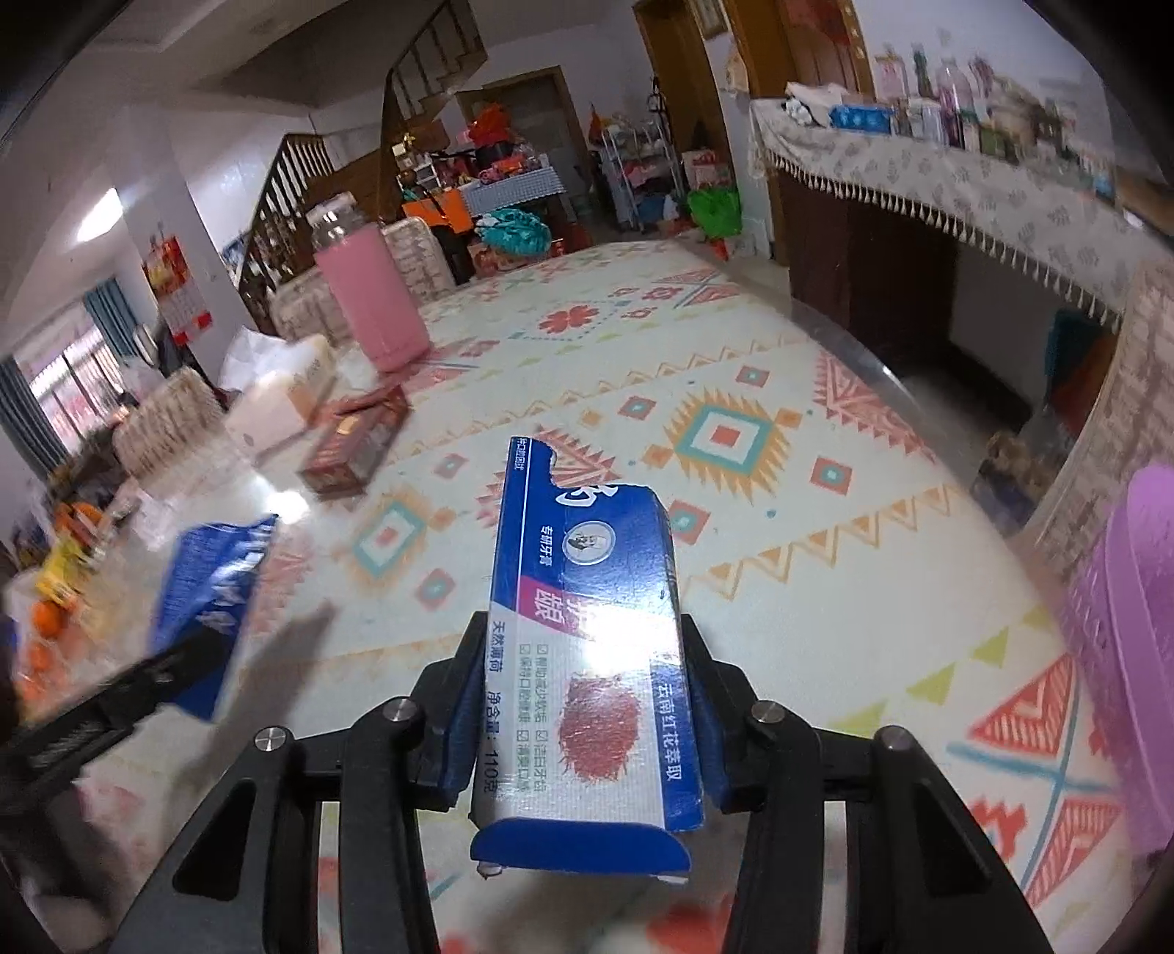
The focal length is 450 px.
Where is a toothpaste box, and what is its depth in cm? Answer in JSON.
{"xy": [588, 776], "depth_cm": 7.7}
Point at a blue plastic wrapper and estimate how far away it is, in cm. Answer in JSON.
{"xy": [213, 571], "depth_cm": 15.3}
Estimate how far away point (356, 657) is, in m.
0.180
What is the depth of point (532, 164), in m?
2.219
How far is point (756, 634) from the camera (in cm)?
14.1
